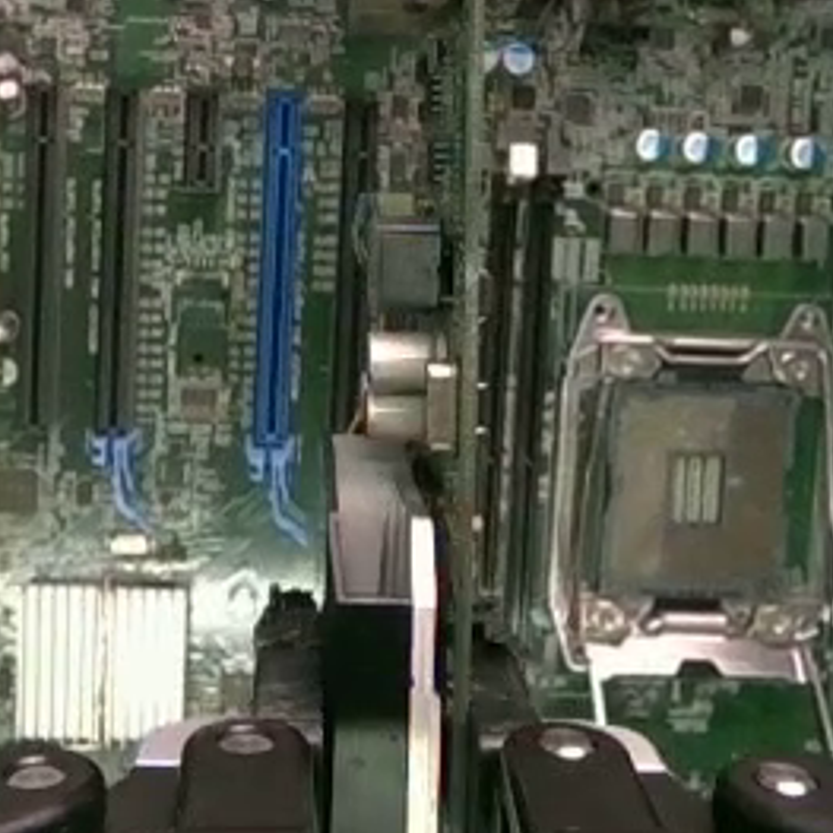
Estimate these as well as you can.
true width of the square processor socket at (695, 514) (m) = 0.050
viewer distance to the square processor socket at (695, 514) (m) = 0.337
